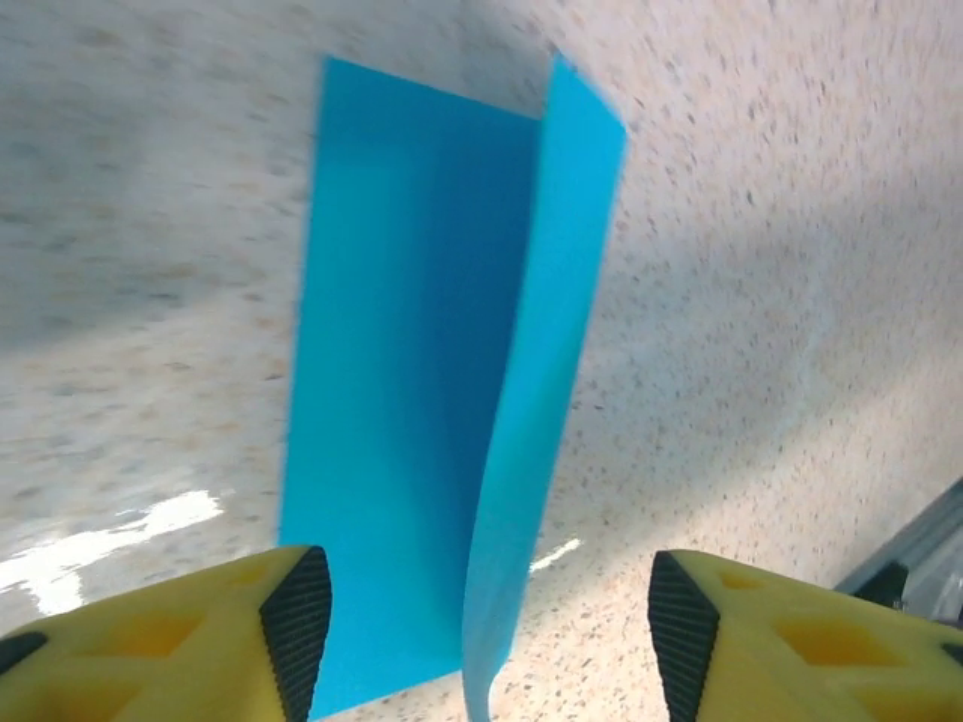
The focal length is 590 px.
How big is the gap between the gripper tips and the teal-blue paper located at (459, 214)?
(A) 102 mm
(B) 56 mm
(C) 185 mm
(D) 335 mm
(A)

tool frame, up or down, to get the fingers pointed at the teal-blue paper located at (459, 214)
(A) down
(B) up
(B)

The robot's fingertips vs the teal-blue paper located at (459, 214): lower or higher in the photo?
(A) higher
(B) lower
(B)

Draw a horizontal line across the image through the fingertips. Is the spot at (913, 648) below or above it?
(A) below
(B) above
(A)

